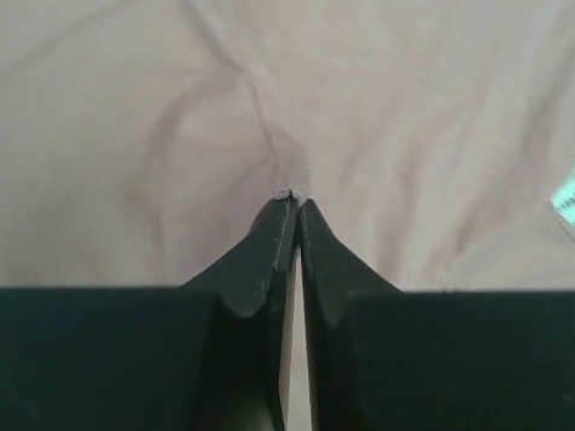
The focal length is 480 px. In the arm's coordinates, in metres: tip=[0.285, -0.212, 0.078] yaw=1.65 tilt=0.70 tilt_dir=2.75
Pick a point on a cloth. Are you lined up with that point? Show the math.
Cloth: at (176, 38)
Where the gripper would land if lowered vertically: (251, 162)
Error right in the picture ≈ -0.025 m
Error up in the picture ≈ 0.049 m
Picture right, in the arm's axes = (cos(yaw), sin(yaw)) = (cos(1.65), sin(1.65)) = (-0.079, 0.997)
Picture up, in the arm's axes = (-sin(yaw), cos(yaw)) = (-0.997, -0.079)
Move = error right · picture right + error up · picture up = -0.025 · (-0.079, 0.997) + 0.049 · (-0.997, -0.079) = (-0.047, -0.029) m
New position = tip + move = (0.285, -0.212) + (-0.047, -0.029) = (0.238, -0.241) m
Distance to move = √((-0.047)² + (-0.029)²) = 0.055 m
Lined up (within 0.02 m)? 0.055 ≥ 0.02, so no
